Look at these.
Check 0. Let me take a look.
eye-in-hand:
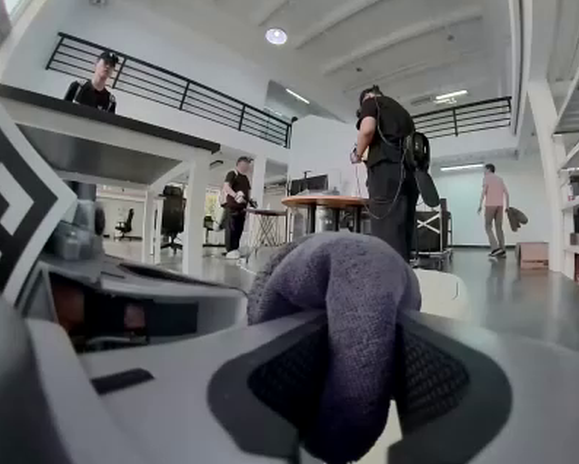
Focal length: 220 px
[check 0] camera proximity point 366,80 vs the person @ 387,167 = the person @ 387,167
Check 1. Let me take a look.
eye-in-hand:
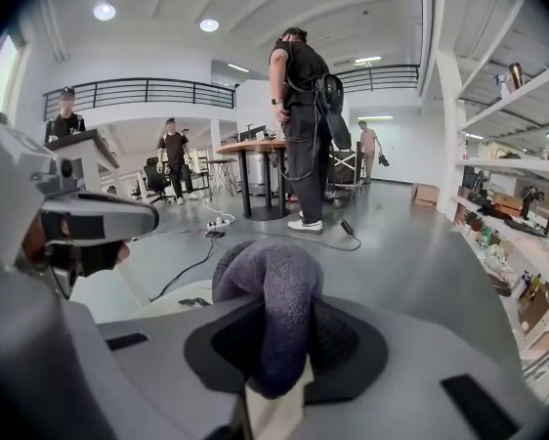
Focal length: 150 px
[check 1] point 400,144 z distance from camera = 11.4 ft
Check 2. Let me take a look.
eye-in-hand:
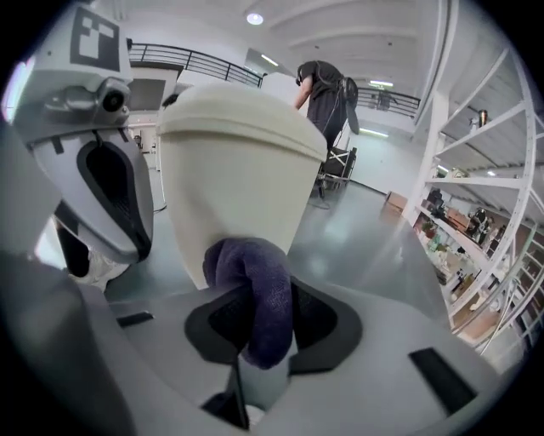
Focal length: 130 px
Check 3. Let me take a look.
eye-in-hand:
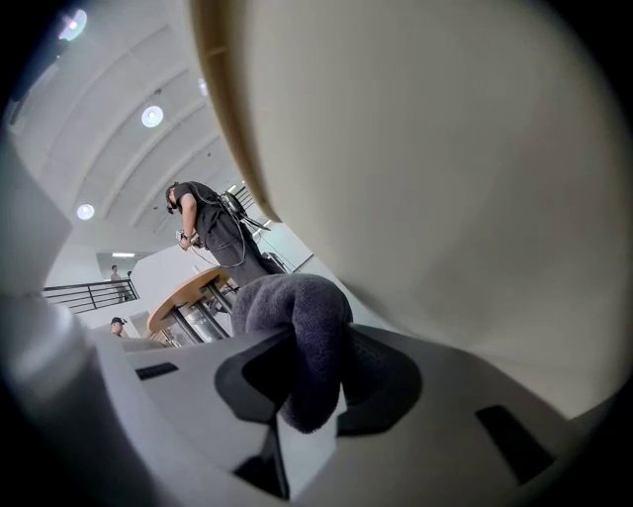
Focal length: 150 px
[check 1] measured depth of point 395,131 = 11.3 ft
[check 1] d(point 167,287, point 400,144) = 19.9 ft
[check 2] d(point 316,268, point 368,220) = 3.2 ft
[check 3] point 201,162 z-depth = 14.5 ft
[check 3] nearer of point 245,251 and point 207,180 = point 245,251
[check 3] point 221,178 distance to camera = 19.0 ft
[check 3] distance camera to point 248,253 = 3.3 ft
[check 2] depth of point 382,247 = 2.3 ft
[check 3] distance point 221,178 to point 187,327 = 23.2 ft
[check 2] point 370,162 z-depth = 13.8 ft
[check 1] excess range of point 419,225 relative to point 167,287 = 1.4 ft
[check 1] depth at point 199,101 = 12.7 ft
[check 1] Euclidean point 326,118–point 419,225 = 4.5 ft
